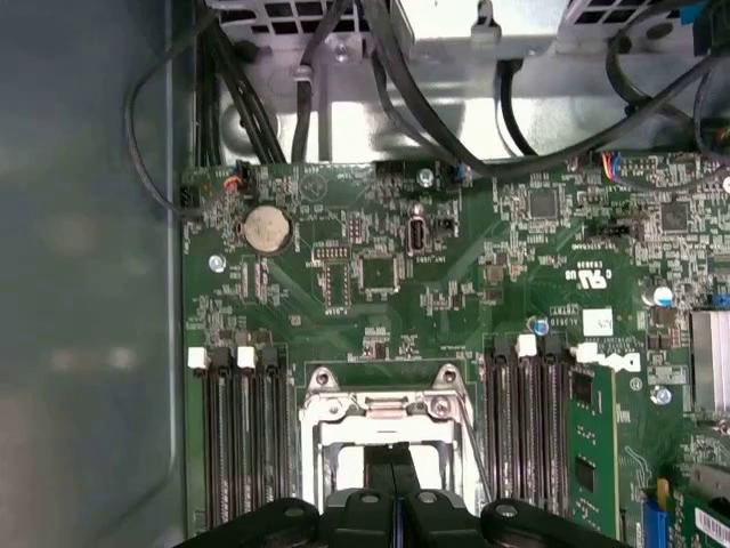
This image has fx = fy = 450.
**Question:** What's the spatial distance between the point at (462,33) and the point at (503,243) in inches? Return JSON.
**Answer:** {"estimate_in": 4.0}

**Question:** Distance of the point at (503,243) from the lens in inches? Return JSON.
**Answer:** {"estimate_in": 7.9}

**Question:** Estimate the camera's range to the point at (53,128). (Unit: inches) Return JSON.
**Answer:** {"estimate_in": 5.0}

**Question:** checking depth order, the point at (82,200) or the point at (519,349) nearer the camera? Return JSON.
**Answer:** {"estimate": "point at (82,200)"}

**Question:** Is it the point at (462,33) or the point at (102,218) that's closer to the camera? Return JSON.
**Answer:** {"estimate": "point at (462,33)"}

